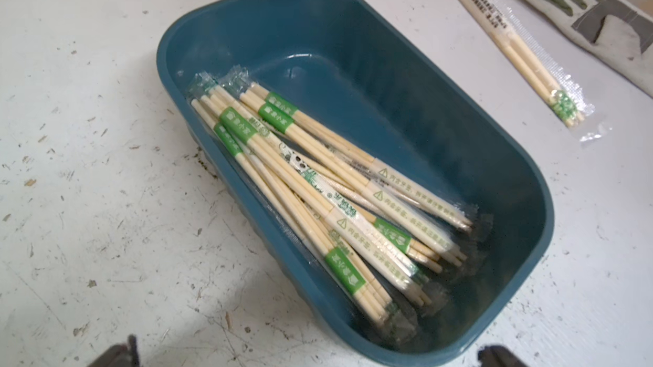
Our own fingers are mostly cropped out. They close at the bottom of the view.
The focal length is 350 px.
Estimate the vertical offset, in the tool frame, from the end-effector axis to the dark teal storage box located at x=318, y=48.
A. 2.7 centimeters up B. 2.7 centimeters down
A.
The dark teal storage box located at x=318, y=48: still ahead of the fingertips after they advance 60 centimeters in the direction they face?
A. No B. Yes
A.
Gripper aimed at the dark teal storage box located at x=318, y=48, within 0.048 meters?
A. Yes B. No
A.
